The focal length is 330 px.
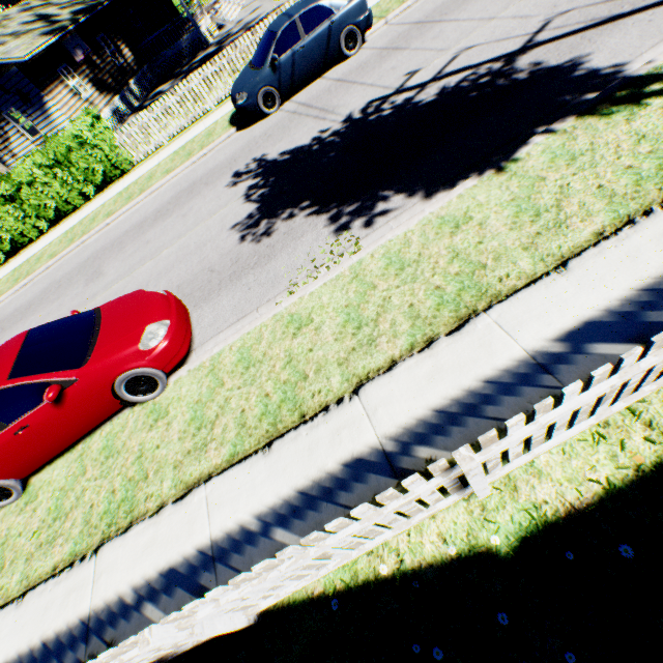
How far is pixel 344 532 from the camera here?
229cm

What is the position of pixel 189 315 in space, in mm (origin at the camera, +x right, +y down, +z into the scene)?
(-2570, -290, 5980)

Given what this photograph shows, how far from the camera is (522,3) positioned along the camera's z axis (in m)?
7.52

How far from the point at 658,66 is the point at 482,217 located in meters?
3.32

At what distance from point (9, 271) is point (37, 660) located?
14976 millimetres

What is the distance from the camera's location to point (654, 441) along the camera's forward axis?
267 cm

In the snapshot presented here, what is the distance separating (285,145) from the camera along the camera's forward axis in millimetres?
8867

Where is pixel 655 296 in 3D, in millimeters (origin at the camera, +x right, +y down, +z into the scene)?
(3098, -332, 3172)

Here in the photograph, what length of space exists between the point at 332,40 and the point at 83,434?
11913mm

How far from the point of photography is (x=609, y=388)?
2.15 m

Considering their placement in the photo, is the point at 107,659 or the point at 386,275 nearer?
the point at 107,659

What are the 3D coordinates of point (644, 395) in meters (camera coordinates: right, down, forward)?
(2.56, 0.52, 2.71)

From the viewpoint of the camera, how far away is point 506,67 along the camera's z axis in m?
6.45

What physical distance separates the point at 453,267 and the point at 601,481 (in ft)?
8.83

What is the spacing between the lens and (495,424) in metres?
3.17

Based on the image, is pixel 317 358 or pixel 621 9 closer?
pixel 317 358

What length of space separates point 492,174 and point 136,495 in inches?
270

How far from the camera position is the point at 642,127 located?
4.25m

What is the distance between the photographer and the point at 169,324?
17.4ft

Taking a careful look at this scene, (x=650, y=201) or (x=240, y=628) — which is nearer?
(x=240, y=628)

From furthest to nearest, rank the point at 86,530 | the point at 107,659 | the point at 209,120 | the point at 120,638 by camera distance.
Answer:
the point at 209,120 → the point at 86,530 → the point at 120,638 → the point at 107,659

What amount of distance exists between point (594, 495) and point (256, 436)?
345 centimetres

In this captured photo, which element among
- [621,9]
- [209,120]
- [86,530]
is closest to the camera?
[86,530]
